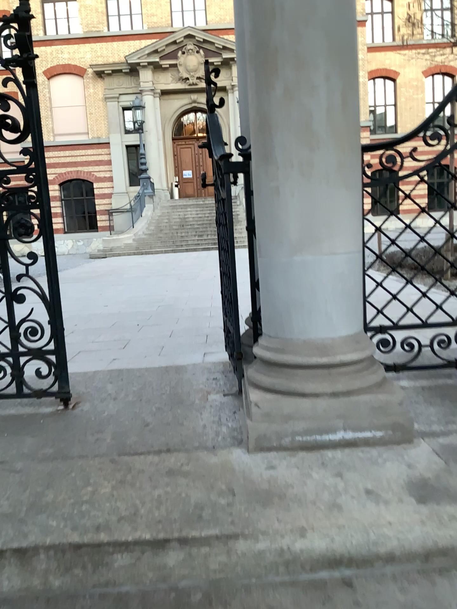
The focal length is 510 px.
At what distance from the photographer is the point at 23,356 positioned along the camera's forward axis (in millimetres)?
2348

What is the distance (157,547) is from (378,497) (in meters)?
0.61

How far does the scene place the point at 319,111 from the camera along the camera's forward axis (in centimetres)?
168

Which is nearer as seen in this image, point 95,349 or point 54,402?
point 54,402

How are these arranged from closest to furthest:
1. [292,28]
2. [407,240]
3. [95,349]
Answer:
1. [292,28]
2. [407,240]
3. [95,349]

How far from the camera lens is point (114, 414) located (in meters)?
2.19

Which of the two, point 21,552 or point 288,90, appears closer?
point 21,552

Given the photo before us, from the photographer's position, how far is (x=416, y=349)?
7.83 feet

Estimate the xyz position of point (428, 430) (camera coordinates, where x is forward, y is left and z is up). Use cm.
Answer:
(180, -71, -47)

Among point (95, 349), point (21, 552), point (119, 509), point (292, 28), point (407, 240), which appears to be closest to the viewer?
point (21, 552)

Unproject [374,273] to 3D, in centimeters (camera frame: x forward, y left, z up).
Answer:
(231, -67, 11)

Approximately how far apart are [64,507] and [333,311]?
3.44ft

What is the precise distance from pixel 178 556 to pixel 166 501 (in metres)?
0.24

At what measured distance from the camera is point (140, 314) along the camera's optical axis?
4559 mm

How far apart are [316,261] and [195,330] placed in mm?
2307

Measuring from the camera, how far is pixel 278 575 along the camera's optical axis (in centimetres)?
123

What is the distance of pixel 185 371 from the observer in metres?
2.90

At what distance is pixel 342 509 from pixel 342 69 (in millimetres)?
1388

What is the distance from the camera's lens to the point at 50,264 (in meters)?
2.25

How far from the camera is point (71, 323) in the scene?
4.44 metres

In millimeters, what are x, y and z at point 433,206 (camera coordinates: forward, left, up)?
(2256, -916, 405)

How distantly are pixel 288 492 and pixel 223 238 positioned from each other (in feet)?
3.87

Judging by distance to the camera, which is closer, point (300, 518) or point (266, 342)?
point (300, 518)
